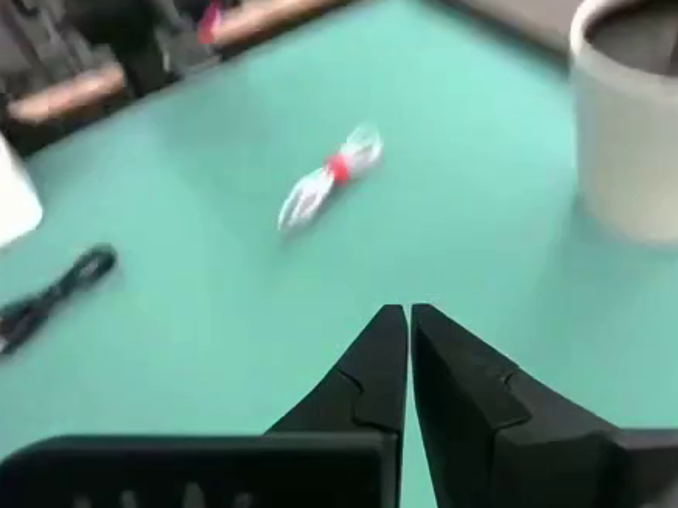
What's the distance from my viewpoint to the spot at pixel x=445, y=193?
41.1 cm.

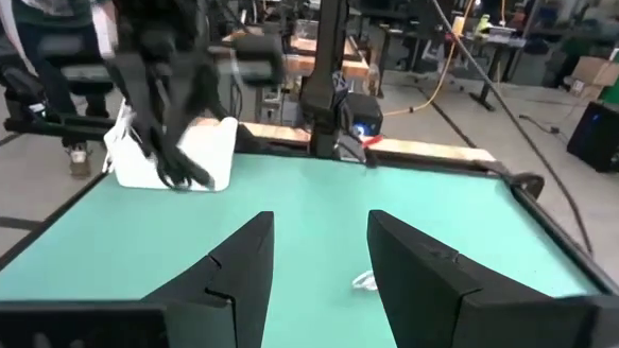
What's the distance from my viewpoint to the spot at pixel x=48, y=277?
37.3 cm.

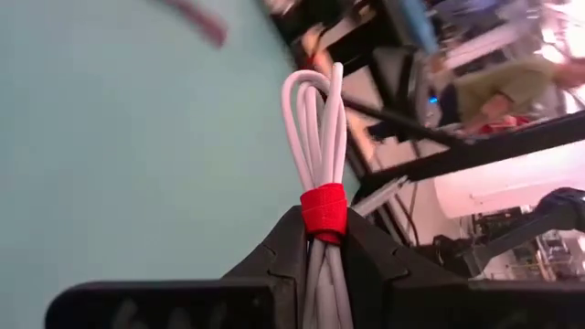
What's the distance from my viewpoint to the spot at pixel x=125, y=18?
34.7 cm.

